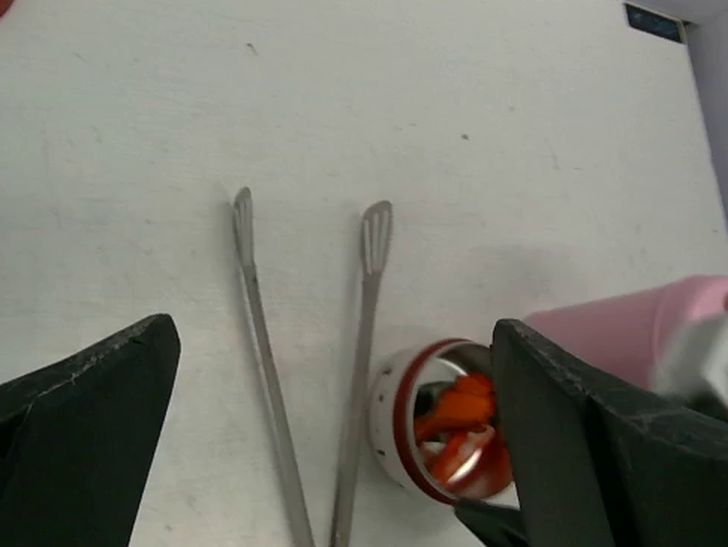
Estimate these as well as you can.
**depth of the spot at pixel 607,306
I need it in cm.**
~44.1 cm

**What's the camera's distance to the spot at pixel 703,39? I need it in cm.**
~77.6 cm

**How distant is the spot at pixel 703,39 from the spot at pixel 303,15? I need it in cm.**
~58.9 cm

